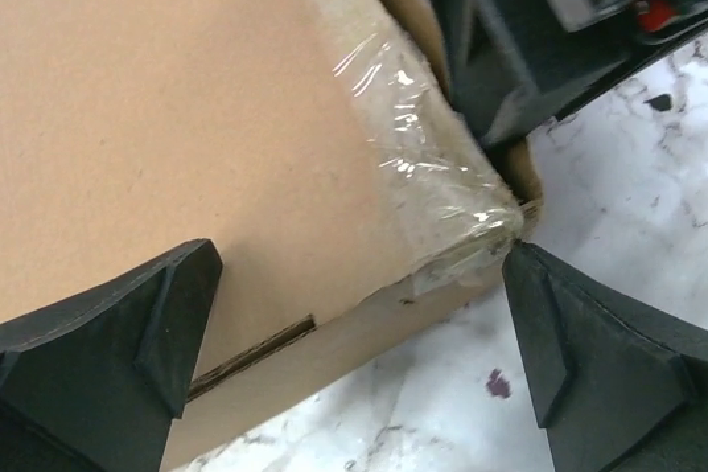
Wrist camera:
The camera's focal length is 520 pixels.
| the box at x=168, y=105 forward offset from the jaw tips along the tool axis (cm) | 6.3 |
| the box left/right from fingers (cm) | 7.1 to the left |
